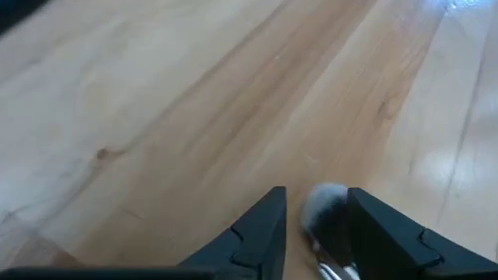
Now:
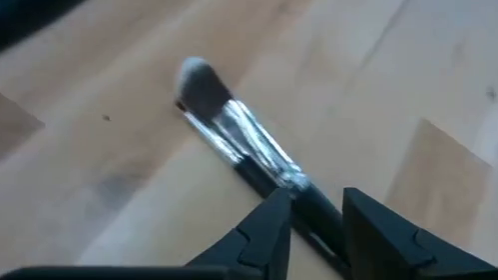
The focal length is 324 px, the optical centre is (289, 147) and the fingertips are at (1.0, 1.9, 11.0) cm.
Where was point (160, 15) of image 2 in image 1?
[271, 114]
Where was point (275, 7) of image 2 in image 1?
[377, 109]
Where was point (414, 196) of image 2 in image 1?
out of view
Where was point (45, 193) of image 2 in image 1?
out of view
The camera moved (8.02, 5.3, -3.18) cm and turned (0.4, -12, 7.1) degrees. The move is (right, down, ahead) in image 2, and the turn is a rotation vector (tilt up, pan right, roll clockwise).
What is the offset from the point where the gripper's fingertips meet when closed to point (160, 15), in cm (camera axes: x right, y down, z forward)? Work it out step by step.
Match in image 1: (271, 114)
Lens distortion: small
Without the rotation = (271, 114) rotated by (-0.4, 12, -7.1) degrees = (335, 114)
Disparity in x = 335 - 160 = 175 px
Pixels from centre = 335 - 289 = 46 px
Depth = (focal length × move right - pixels from centre × move ahead) / disparity = (324 × 8.02 - 46 × (-3.18)) / 175 = (2598.48 - (-146.28)) / 175 = 2744.76 / 175 = 15.7 cm
Right of the camera = (x - centre x) × depth / focal length = (160 - 289) × 15.7 / 324 = -6.3 cm
Down from the camera = (y - centre y) × depth / focal length = (15 - 147) × 15.7 / 324 = -6.4 cm
Offset = (right, down, depth) - fingertips = (-6.3, -6.4, 15.7) - (1.0, 1.9, 11.0) = (-7.3, -8.3, 4.7) cm
Between the fingers? no
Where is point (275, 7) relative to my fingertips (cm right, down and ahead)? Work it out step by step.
Match in image 1: (377, 109)
Lens distortion: small
Without the rotation = (377, 109) rotated by (-0.4, 12, -7.1) degrees = (449, 92)
Disparity in x = 449 - 275 = 174 px
Pixels from centre = 449 - 289 = 160 px
Depth = (focal length × move right - pixels from centre × move ahead) / disparity = (324 × 8.02 - 160 × (-3.18)) / 174 = (2598.48 - (-508.8)) / 174 = 3107.28 / 174 = 17.9 cm
Right of the camera = (x - centre x) × depth / focal length = (275 - 289) × 17.9 / 324 = -0.8 cm
Down from the camera = (y - centre y) × depth / focal length = (7 - 147) × 17.9 / 324 = -7.7 cm
Offset = (right, down, depth) - fingertips = (-0.8, -7.7, 17.9) - (1.0, 1.9, 11.0) = (-1.8, -9.6, 6.9) cm
Between the fingers? no
